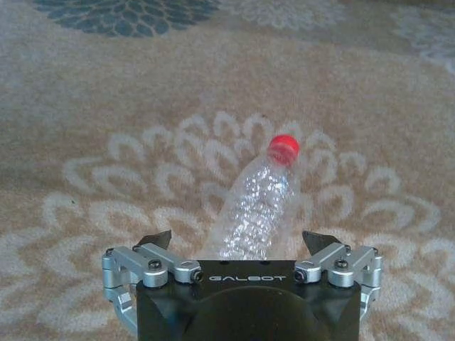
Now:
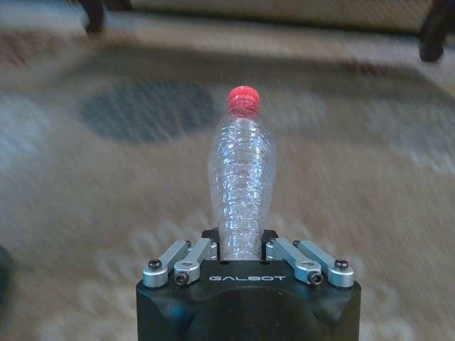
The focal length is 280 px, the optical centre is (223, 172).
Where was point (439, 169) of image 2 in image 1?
out of view
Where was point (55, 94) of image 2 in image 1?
out of view
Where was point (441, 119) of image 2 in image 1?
out of view
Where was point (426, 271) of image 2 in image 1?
out of view
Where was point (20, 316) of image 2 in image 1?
out of view
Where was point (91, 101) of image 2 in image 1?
out of view
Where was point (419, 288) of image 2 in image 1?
out of view
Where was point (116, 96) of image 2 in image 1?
out of view
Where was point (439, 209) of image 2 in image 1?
out of view
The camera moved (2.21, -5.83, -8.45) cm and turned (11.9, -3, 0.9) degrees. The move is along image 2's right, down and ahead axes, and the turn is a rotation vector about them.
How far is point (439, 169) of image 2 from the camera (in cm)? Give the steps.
Same point in image 1: out of view, so can't triangulate
Estimated depth ≈ 54.9 cm
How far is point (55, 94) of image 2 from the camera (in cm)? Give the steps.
Same point in image 1: out of view, so can't triangulate
Estimated depth ≈ 71.8 cm
